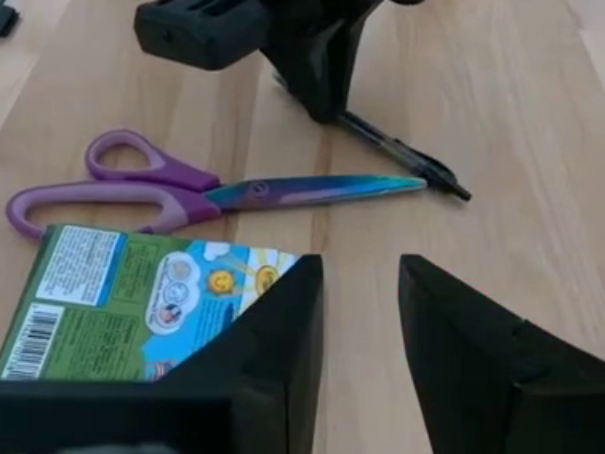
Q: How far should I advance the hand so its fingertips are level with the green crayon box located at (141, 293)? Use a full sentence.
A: Along where the gripper points, the separation between its tips and the green crayon box located at (141, 293) is 8.3 centimetres.
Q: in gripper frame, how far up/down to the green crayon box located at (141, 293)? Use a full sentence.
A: For the arm to point straight at the green crayon box located at (141, 293), its up/down shift in the gripper's frame is 5.7 centimetres down.
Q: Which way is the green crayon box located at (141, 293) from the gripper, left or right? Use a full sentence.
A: Measured against the claw, the green crayon box located at (141, 293) lies left.
